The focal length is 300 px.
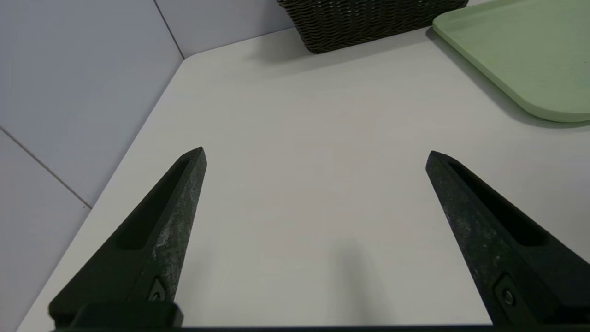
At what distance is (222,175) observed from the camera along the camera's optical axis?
296mm

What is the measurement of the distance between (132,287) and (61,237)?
11.22 inches

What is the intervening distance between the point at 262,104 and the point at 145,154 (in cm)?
15.7

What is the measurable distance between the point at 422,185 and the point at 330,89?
186mm

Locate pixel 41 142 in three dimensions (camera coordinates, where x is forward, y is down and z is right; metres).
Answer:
(0.275, -0.024, -0.238)

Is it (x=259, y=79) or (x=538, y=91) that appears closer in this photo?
(x=538, y=91)

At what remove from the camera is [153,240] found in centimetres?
7.5

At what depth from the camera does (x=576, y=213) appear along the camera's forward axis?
0.18 m

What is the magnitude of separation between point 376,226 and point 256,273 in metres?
0.09

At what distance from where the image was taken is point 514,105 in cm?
26.6

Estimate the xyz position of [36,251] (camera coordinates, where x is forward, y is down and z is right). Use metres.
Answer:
(0.251, 0.072, -0.221)

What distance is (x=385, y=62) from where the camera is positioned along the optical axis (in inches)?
15.08

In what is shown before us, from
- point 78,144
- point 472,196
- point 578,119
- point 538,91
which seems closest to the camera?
point 472,196

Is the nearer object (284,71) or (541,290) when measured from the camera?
(541,290)

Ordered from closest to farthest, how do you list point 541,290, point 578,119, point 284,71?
point 541,290
point 578,119
point 284,71

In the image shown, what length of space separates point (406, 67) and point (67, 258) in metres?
0.41

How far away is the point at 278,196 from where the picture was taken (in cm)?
25.7

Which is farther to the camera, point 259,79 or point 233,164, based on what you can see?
point 259,79

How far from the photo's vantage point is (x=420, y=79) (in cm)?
33.4

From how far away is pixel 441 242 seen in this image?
19.0 centimetres

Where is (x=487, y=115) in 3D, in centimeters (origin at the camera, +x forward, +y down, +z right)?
(26.5, -4.7, 17.3)

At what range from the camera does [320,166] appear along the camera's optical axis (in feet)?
0.89

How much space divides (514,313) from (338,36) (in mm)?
424
